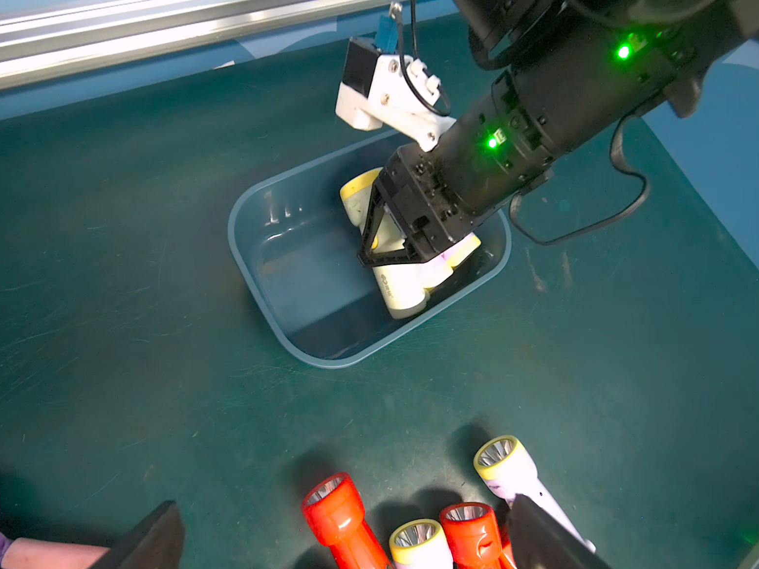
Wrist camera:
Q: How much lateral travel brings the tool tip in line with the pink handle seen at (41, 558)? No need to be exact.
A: Roughly 20 cm to the left.
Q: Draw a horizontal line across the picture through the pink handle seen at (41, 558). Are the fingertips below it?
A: No.
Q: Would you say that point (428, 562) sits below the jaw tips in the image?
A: Yes.
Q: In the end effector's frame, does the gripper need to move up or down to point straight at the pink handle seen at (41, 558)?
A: The gripper should go down.
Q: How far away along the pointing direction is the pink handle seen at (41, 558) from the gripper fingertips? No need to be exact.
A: Roughly 6 cm ahead of the tips.
